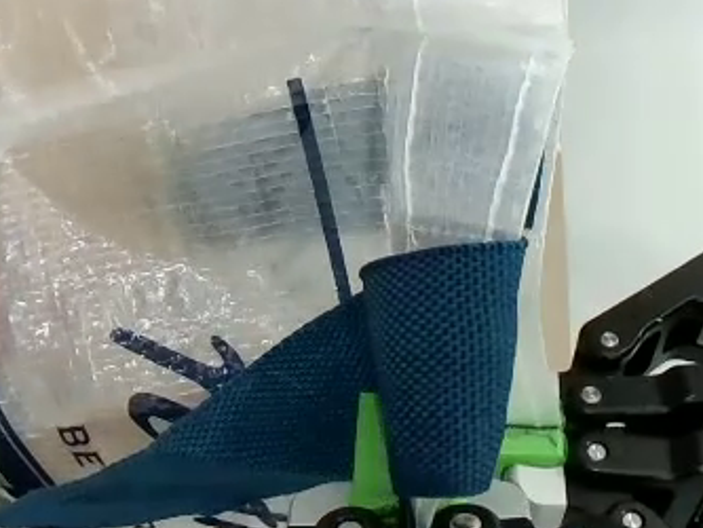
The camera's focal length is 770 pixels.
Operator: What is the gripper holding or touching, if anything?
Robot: A blue woven strap
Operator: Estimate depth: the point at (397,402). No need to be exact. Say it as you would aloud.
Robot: Five inches.
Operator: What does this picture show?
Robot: A robot gripper with black, white and green parts is at a dark blue woven strap on a shiny, translucent bag with dark printing.
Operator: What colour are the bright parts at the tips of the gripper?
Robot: Bright green
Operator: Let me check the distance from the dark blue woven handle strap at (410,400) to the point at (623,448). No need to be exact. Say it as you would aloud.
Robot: Three inches.
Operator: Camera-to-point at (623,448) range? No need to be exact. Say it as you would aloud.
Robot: Six inches.
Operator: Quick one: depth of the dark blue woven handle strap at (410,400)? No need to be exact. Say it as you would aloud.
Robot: Four inches.
